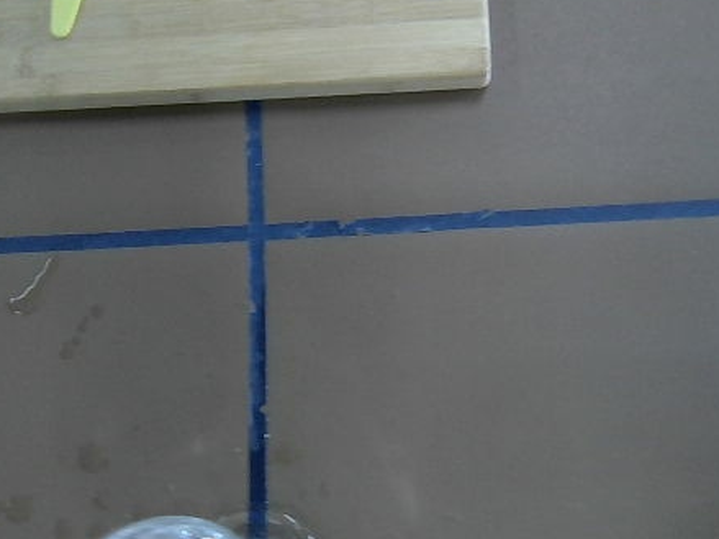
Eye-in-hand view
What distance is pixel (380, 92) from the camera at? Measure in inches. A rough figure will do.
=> 18 inches
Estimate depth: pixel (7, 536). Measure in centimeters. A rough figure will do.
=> 42 centimeters
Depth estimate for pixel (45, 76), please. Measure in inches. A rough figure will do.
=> 18 inches
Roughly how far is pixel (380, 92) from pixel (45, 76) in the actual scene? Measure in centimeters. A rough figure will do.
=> 20 centimeters
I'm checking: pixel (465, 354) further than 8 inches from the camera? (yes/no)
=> Yes
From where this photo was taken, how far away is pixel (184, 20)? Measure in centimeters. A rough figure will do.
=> 47 centimeters
